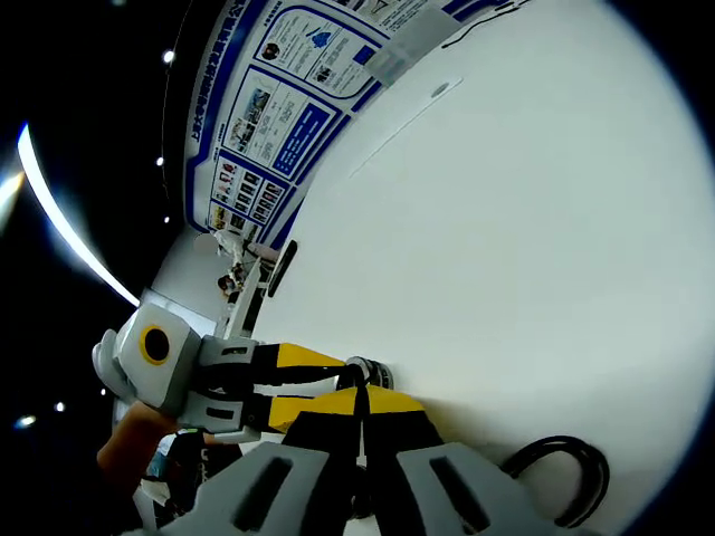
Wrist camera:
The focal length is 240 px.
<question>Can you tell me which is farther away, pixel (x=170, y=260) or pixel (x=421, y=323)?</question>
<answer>pixel (x=170, y=260)</answer>
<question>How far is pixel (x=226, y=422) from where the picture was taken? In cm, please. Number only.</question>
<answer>11.5</answer>
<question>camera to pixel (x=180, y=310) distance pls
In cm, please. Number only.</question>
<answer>314.9</answer>
